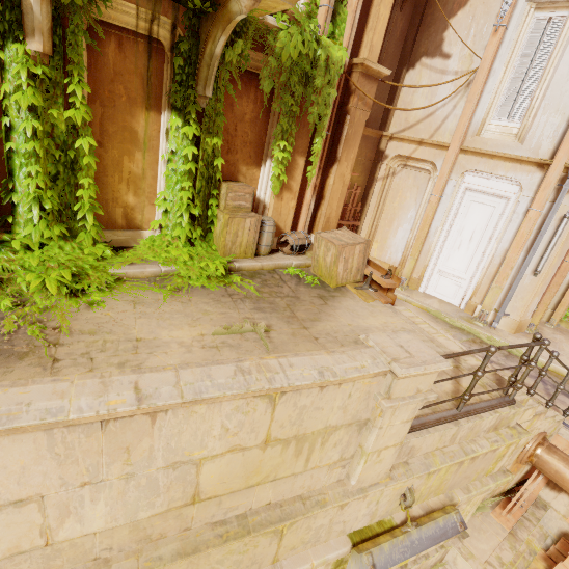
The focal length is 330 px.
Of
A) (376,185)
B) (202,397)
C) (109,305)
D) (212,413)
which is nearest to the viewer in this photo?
(202,397)

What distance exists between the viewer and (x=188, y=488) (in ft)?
8.31

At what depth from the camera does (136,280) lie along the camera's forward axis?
5.65m

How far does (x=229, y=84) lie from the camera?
603 centimetres

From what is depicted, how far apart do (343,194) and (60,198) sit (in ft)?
20.8

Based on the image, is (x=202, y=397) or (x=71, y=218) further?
(x=71, y=218)

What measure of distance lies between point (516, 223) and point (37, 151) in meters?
10.8

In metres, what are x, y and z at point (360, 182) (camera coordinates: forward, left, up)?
(11.26, -2.60, 3.51)

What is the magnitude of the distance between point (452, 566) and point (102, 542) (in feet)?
19.4

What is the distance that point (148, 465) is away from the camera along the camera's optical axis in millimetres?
2260

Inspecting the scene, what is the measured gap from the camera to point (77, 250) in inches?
216

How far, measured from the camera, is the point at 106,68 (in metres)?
5.14

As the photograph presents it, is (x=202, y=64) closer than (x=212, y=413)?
No

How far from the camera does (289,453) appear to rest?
2864mm

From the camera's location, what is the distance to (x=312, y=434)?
2.88 metres

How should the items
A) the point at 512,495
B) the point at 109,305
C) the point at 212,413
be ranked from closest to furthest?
the point at 212,413, the point at 109,305, the point at 512,495

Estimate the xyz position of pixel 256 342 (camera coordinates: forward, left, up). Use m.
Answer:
(4.77, 0.40, -0.81)

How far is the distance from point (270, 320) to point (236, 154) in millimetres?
3804

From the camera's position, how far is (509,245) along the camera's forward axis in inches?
365

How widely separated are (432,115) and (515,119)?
2159 mm

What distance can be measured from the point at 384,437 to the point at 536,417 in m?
4.05

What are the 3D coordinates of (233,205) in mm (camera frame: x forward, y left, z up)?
(6853, 1075, 1665)
